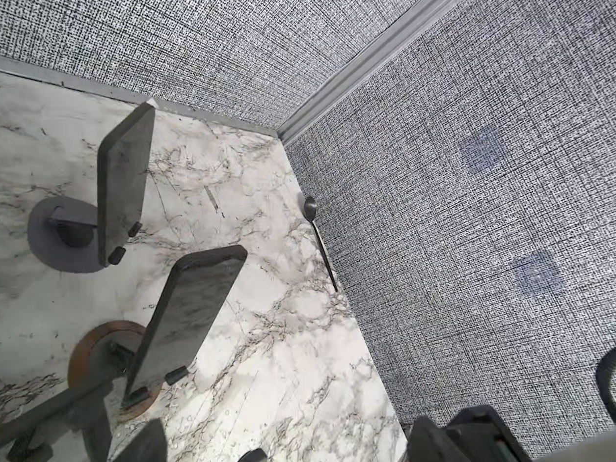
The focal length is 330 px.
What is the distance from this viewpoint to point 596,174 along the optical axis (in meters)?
0.579

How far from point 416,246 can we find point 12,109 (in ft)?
2.272

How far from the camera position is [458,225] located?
2.245 ft

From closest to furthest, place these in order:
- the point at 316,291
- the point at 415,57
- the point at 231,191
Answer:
the point at 231,191 → the point at 316,291 → the point at 415,57

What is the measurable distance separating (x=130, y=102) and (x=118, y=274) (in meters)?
0.262

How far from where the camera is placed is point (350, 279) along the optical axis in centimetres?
80.8

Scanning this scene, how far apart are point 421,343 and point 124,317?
0.616 meters

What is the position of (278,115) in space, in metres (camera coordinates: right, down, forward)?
(-0.074, -0.254, 0.794)

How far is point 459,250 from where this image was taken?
27.06 inches

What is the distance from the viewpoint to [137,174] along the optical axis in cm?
28.5

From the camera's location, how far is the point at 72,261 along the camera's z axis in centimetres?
32.2

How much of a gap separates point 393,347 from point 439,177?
1.205 feet

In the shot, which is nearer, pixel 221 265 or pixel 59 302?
pixel 221 265

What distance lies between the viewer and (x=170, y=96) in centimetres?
56.6

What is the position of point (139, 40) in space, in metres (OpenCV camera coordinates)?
(-0.237, -0.247, 0.456)

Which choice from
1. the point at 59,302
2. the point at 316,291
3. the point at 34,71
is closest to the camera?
the point at 59,302

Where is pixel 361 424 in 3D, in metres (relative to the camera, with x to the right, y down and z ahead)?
(0.096, 0.332, 0.592)

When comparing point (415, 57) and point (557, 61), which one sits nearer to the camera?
point (557, 61)

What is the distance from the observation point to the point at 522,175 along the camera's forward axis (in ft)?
2.057

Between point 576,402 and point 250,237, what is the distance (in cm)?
64.1

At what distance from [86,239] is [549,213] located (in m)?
0.714

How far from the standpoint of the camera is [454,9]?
0.666m

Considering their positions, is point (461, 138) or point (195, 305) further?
point (461, 138)
